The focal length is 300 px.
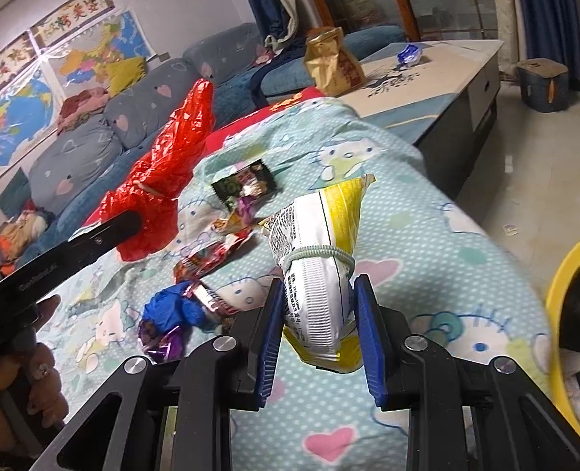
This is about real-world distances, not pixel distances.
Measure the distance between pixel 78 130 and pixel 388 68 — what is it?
7.974 ft

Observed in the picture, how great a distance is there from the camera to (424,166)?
34.8cm

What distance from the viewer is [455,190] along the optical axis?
37.17 inches

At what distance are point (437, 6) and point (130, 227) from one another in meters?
2.50

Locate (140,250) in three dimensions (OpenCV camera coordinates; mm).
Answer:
(-110, 12, 199)

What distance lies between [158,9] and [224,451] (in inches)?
135.13

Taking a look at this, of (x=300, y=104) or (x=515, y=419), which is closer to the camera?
(x=515, y=419)

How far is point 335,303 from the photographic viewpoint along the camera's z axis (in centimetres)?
10.8

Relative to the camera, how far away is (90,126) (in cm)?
200.8

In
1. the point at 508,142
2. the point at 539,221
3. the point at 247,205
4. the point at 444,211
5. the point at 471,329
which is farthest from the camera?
the point at 508,142

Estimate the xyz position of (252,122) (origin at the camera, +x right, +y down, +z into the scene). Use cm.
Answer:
(-8.8, -25.2, 63.6)

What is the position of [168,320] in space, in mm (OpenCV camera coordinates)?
(-115, 80, 256)

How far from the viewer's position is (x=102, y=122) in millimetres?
2058

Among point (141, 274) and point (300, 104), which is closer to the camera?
point (141, 274)

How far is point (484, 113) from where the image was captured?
0.99m

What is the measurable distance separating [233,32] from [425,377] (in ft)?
10.77

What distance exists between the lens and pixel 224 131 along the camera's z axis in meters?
0.69

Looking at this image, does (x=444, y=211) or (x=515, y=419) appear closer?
(x=515, y=419)

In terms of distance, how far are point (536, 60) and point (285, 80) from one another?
1589 mm

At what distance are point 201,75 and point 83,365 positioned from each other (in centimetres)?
278.1

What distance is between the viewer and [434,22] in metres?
1.66

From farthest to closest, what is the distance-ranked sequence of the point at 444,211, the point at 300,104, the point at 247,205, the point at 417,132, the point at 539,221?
the point at 539,221
the point at 417,132
the point at 300,104
the point at 247,205
the point at 444,211

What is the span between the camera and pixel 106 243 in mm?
167
